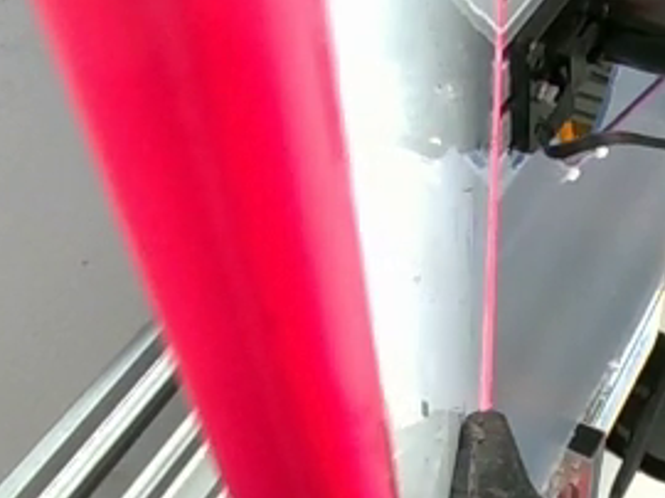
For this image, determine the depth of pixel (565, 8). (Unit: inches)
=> 18.7 inches.
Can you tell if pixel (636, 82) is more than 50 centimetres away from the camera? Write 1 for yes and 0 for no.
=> 1
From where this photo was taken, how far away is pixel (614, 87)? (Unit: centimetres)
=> 56.7 centimetres.
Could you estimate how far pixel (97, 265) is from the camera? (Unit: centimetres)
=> 25.8 centimetres.
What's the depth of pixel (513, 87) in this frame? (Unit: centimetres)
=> 45.9 centimetres.
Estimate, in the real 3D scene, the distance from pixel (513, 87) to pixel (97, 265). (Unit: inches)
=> 10.3 inches.
